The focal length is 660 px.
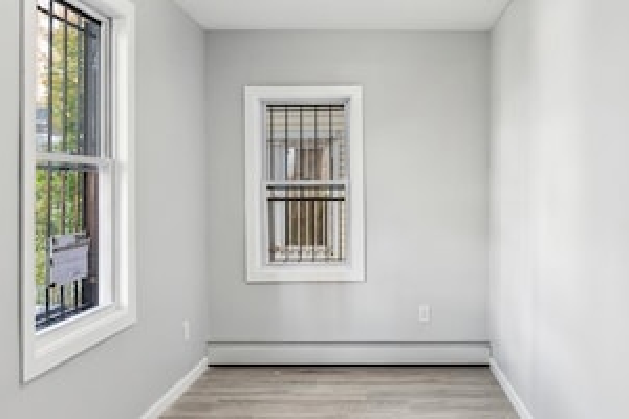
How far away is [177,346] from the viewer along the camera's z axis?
14.0ft

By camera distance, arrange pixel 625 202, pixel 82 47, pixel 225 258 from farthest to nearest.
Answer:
pixel 225 258 > pixel 82 47 > pixel 625 202

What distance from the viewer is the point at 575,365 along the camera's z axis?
2.66 m

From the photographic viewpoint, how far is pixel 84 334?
117 inches

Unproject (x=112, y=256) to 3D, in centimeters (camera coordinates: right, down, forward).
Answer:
(-101, 24, 347)

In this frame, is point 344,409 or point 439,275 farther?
point 439,275

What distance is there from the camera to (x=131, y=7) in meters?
3.54

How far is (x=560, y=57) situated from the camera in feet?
9.49

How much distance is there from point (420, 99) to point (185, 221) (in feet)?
6.22

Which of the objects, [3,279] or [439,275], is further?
[439,275]

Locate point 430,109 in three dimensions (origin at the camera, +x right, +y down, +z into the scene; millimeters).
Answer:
(877, -736, 4844)

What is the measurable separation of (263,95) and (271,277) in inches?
53.0

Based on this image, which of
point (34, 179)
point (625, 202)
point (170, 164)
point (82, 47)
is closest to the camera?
point (625, 202)

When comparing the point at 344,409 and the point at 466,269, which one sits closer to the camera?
the point at 344,409

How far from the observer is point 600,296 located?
2350 millimetres

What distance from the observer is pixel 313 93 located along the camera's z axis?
16.1ft

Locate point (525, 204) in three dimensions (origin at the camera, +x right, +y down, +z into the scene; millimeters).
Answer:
(1192, -29, 3602)

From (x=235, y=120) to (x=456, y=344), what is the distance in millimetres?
2334

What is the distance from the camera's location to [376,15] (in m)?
4.45

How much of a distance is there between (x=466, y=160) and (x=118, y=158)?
251cm

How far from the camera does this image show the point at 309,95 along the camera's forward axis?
16.1 feet

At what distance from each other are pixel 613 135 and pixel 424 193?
265cm

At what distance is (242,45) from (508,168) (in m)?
2.17
